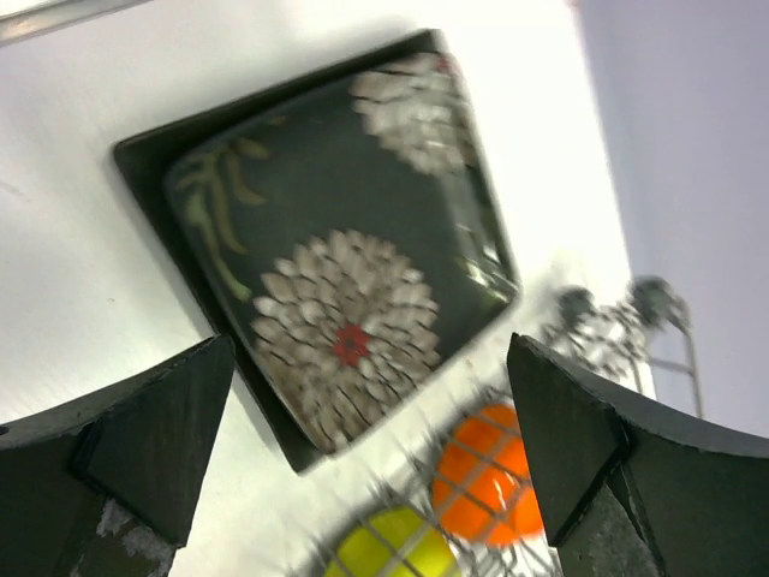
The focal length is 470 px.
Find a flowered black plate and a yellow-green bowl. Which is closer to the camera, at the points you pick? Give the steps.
Flowered black plate: at (334, 219), depth: about 27.6 cm
Yellow-green bowl: at (364, 553), depth: about 31.3 cm
Compare the depths: 27.6 < 31.3
Closer: flowered black plate
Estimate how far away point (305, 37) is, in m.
0.270
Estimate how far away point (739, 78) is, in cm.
37.2
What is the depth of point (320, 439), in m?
0.275
